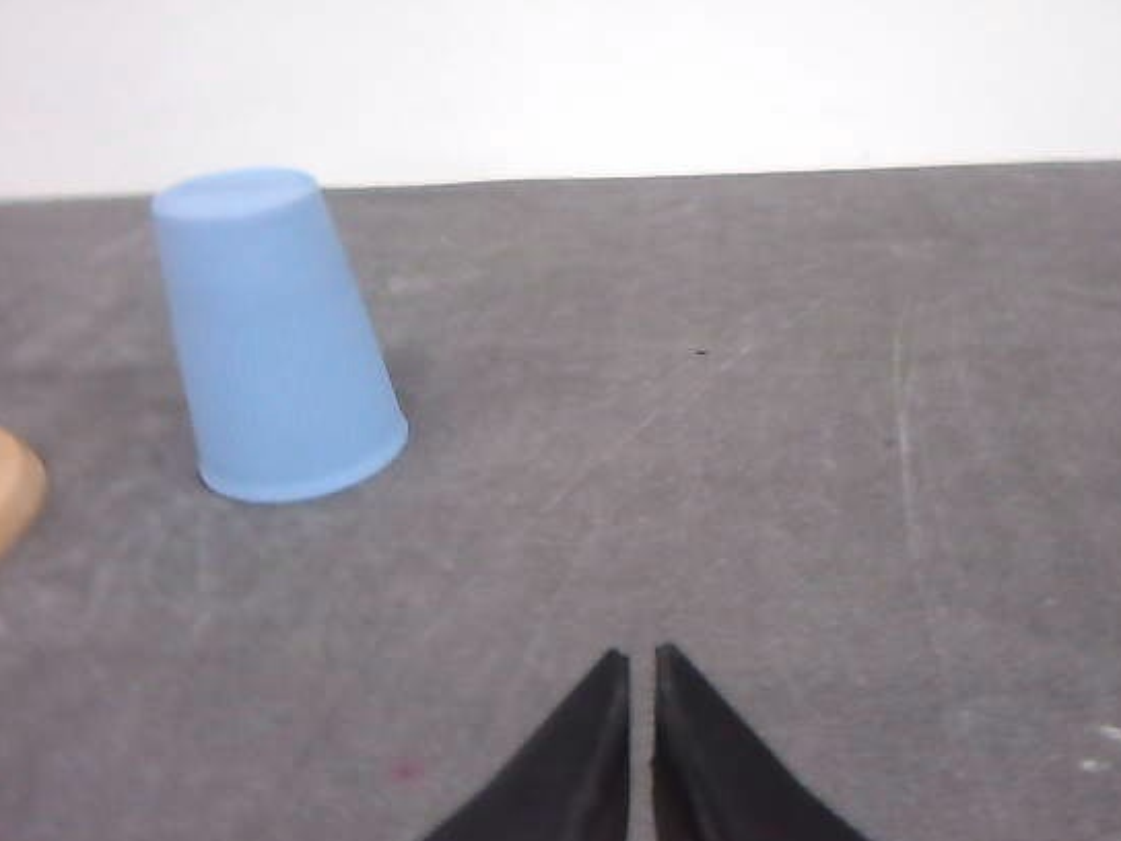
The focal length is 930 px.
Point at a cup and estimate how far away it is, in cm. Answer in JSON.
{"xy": [295, 409], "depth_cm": 34.9}
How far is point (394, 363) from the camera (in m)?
0.455
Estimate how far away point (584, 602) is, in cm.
30.6
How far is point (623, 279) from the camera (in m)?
0.534
